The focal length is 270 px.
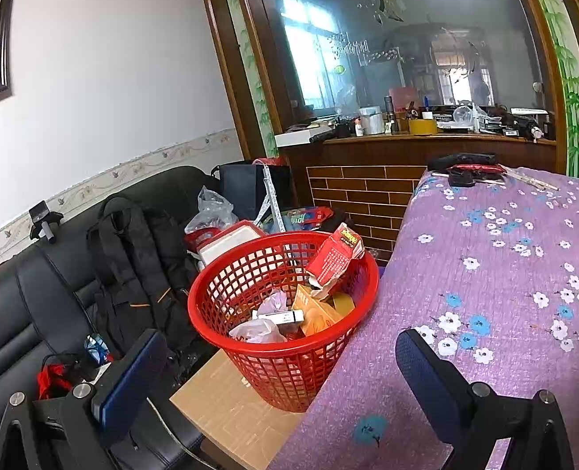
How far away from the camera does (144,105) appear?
1149 millimetres

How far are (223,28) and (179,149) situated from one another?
0.747 meters

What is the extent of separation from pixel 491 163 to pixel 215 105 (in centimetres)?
149.6

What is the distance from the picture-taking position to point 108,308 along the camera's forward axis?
68.1cm

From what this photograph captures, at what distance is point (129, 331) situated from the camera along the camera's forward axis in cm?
66.3

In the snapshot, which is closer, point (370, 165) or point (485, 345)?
point (485, 345)

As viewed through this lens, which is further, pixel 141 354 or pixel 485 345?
pixel 485 345

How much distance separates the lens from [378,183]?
3.342ft

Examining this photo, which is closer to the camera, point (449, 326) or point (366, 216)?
point (449, 326)

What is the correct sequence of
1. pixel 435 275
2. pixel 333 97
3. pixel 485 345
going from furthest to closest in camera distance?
pixel 333 97, pixel 435 275, pixel 485 345

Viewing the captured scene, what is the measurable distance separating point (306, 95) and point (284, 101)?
140 millimetres

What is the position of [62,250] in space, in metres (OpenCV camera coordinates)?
(-0.813, 0.040, 0.724)

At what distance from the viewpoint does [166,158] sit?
129.2cm

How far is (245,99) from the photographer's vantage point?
1.341 meters

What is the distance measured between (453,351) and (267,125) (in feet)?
4.708

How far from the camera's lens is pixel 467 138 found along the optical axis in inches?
28.67

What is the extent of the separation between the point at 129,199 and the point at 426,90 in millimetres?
1149

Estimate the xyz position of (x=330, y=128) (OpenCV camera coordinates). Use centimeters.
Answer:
(17.8, -45.7, 109.6)

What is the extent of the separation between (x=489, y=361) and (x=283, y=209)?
1140 mm

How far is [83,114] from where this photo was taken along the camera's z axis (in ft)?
2.967

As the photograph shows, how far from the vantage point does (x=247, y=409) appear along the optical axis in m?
0.316

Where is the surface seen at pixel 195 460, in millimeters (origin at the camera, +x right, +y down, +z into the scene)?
(-215, 519, 437)

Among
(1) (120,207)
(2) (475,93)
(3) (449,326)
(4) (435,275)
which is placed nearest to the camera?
(3) (449,326)
